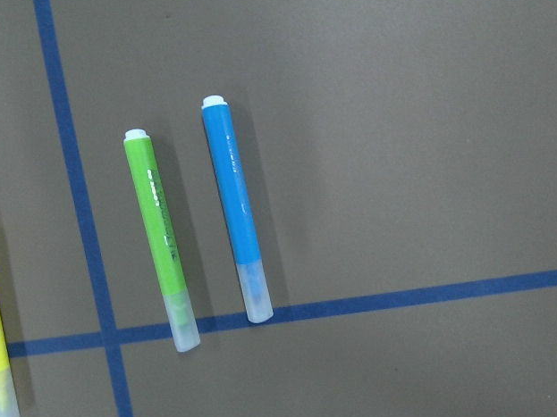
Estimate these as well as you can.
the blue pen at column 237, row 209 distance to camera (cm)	24.0
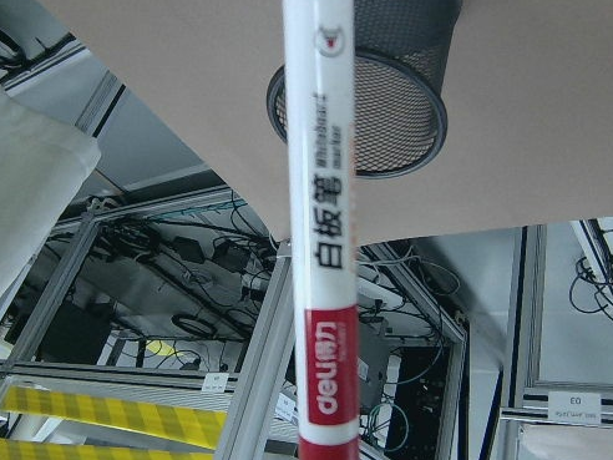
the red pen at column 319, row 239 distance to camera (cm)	11.8
